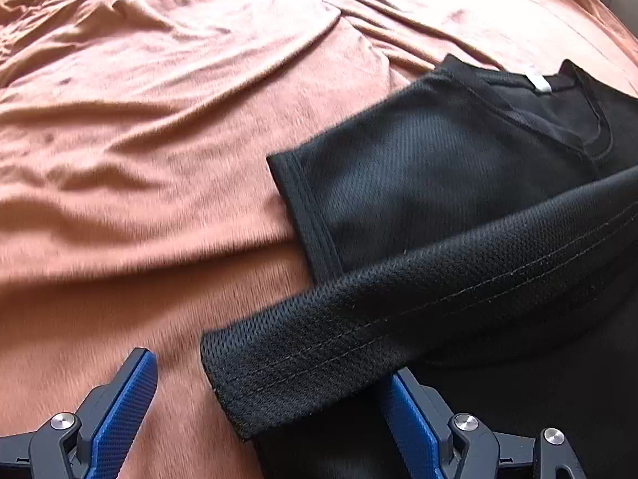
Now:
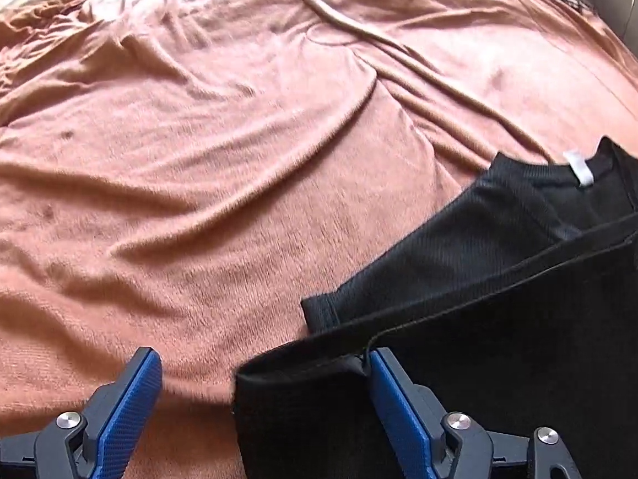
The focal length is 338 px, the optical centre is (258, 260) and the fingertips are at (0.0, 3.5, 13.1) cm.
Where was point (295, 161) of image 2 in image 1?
[263, 71]
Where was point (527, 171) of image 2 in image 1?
[478, 72]
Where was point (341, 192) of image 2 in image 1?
[303, 90]
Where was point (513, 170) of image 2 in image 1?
[461, 67]
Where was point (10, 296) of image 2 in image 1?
[13, 199]
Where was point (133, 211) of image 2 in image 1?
[124, 121]
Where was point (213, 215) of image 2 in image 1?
[192, 111]
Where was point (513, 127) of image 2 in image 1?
[468, 47]
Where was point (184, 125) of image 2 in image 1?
[170, 59]
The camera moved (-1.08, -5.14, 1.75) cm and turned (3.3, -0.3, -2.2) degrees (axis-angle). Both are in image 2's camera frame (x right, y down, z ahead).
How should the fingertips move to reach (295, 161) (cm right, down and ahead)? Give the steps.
Match in image 1: (263, 71)
Lens distortion: too large to triangulate
Estimated depth: about 16.9 cm
Right of the camera: about 1.9 cm
Down from the camera: about -5.1 cm
From the fingertips = (right, down, depth) - fingertips = (1.9, -5.1, 16.9) - (0.0, 3.5, 13.1) = (1.9, -8.6, 3.8) cm
Would the fingertips close on that exact spot? no
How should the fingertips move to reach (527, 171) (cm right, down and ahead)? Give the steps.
Match in image 1: (478, 72)
Lens distortion: too large to triangulate
Estimated depth: about 14.1 cm
Right of the camera: about 15.2 cm
Down from the camera: about -5.0 cm
From the fingertips = (right, down, depth) - fingertips = (15.2, -5.0, 14.1) - (0.0, 3.5, 13.1) = (15.2, -8.5, 1.0) cm
Would the fingertips close on that exact spot? no
